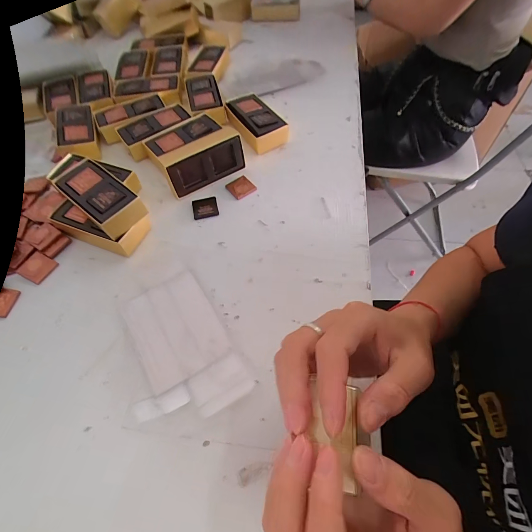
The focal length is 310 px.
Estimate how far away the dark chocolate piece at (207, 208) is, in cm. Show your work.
Edges: (192, 211), (217, 205)
Physical size ≈ 3.5 cm
Size in the image = sqrt((217 - 192)^2 + (211 - 205)^2) = 26 px
Depth = focal length * physical size / size in the image = 310 * 3.5 / 26 = 41.7 cm
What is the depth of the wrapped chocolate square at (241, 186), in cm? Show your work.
Edges: (230, 193), (251, 181)
Physical size ≈ 3.3 cm
Size in the image = sqrt((251 - 230)^2 + (193 - 181)^2) = 24 px
Depth = focal length * physical size / size in the image = 310 * 3.3 / 24 = 42.6 cm
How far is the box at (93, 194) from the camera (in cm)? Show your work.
Edges: (70, 167), (134, 224)
Physical size ≈ 10.4 cm
Size in the image = sqrt((134 - 70)^2 + (224 - 167)^2) = 86 px
Depth = focal length * physical size / size in the image = 310 * 10.4 / 86 = 37.5 cm
